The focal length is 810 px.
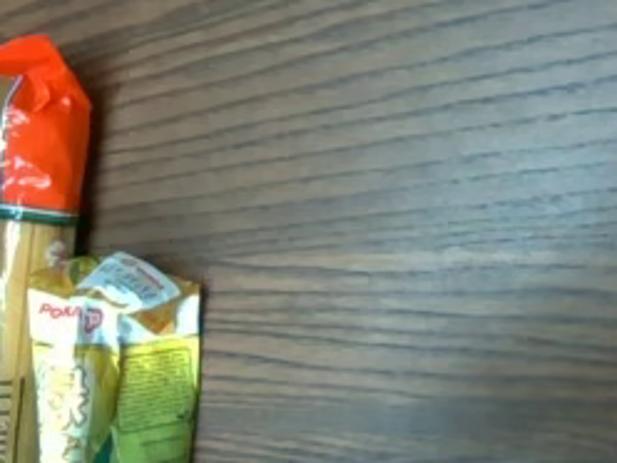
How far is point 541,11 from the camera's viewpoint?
28.2 cm

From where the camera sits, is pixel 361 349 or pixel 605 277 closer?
pixel 605 277

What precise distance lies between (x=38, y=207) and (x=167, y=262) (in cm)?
5.4

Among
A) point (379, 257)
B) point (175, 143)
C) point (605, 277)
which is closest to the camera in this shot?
point (605, 277)

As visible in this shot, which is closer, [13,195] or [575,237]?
[575,237]

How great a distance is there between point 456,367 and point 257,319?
0.077m

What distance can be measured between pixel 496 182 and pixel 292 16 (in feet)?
0.327

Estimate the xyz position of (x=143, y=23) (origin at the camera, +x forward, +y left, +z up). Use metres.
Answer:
(0.327, 0.067, 0.084)

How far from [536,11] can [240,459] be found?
0.197 metres

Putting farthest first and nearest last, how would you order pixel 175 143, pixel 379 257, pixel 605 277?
1. pixel 175 143
2. pixel 379 257
3. pixel 605 277

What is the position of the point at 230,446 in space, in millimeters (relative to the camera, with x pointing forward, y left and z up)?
(312, 31, -83)

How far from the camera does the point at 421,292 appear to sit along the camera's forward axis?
292 mm

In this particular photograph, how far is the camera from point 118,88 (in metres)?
0.330

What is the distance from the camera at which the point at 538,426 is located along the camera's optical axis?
27.9 centimetres

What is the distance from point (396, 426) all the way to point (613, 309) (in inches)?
3.36

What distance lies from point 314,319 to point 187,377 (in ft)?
0.178

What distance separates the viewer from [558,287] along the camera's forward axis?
278mm

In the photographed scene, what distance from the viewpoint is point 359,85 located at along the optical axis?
0.300 m

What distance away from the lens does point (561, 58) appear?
0.918 ft

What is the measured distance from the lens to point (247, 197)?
31.2cm

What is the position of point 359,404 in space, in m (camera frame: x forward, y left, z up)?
(0.297, -0.019, -0.064)

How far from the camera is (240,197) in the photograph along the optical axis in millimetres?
313

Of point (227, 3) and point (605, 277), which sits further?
point (227, 3)
